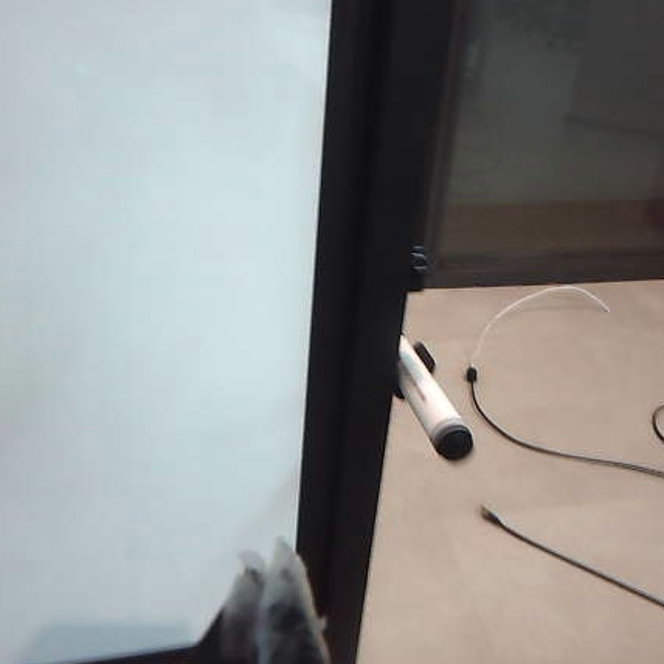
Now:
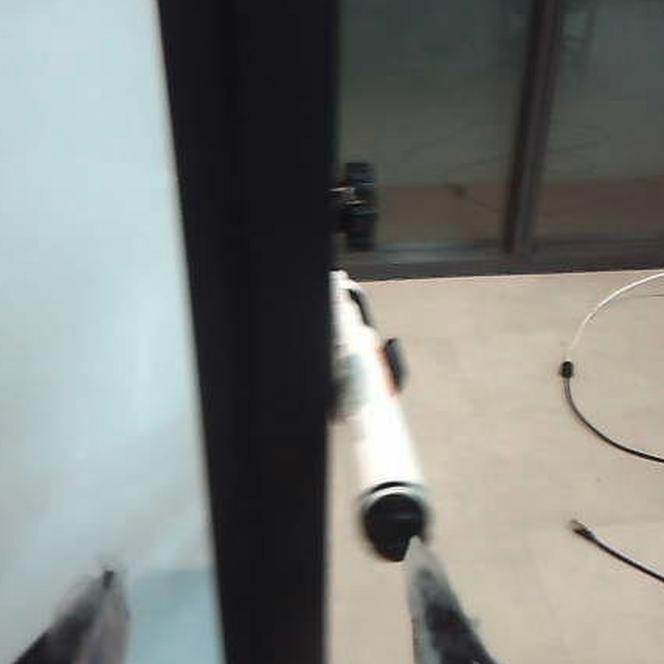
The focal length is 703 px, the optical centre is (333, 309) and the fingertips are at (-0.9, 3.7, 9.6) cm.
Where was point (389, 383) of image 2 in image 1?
[428, 370]
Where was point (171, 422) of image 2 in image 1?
[281, 399]
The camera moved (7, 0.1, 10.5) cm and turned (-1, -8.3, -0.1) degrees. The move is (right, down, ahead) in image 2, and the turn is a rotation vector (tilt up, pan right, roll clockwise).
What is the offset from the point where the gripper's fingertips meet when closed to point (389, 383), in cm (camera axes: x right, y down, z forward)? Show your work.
Same point in image 1: (428, 370)
Lens distortion: small
Without the rotation = (428, 370) rotated by (1, 8.3, 0.1) degrees = (534, 360)
Disparity in x = 534 − 389 = 145 px
Pixels from centre = 534 − 333 = 201 px
Depth = (focal length × move right − pixels from centre × move ahead) ÷ disparity = (703 × 7 − 201 × 10.5) ÷ 145 = (4921 − 2110.5) ÷ 145 = 2810.5 ÷ 145 = 19.4 cm
Right of the camera = (x − centre x) × depth ÷ focal length = (389 − 333) × 19.4 ÷ 703 = 1.5 cm
Down from the camera = (y − centre y) × depth ÷ focal length = (383 − 309) × 19.4 ÷ 703 = 2.0 cm
From the fingertips = (right, down, depth) − fingertips = (1.5, 2.0, 19.4) − (-0.9, 3.7, 9.6) = (2.4, -1.7, 9.8) cm
Would the fingertips close on that exact spot? no
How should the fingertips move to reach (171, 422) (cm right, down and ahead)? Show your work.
Same point in image 1: (281, 399)
Lens distortion: small
Without the rotation = (281, 399) rotated by (1, 8.3, 0.1) degrees = (383, 387)
Disparity in x = 383 − 171 = 212 px
Pixels from centre = 383 − 333 = 50 px
Depth = (focal length × move right − pixels from centre × move ahead) ÷ disparity = (703 × 7 − 50 × 10.5) ÷ 212 = (4921 − 525) ÷ 212 = 4396 ÷ 212 = 20.7 cm
Right of the camera = (x − centre x) × depth ÷ focal length = (171 − 333) × 20.7 ÷ 703 = -4.8 cm
Down from the camera = (y − centre y) × depth ÷ focal length = (422 − 309) × 20.7 ÷ 703 = 3.3 cm
From the fingertips = (right, down, depth) − fingertips = (-4.8, 3.3, 20.7) − (-0.9, 3.7, 9.6) = (-3.9, -0.4, 11.1) cm
Would the fingertips close on that exact spot? no
